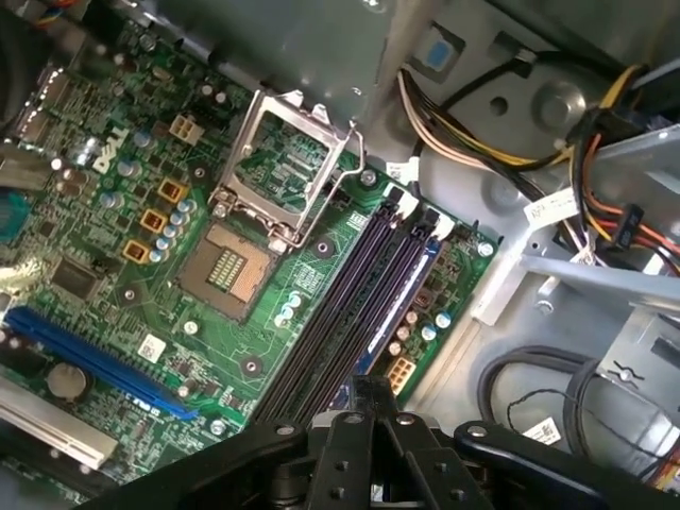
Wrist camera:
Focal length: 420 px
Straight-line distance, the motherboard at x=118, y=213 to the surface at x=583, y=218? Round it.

0.23 meters

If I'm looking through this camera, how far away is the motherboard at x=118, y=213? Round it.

0.22 meters

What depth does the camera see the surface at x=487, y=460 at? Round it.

0.10 meters

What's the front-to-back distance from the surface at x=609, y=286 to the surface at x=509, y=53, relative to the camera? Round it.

0.07 meters

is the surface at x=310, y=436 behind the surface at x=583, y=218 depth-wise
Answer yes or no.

no

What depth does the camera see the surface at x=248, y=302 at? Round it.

0.22 meters

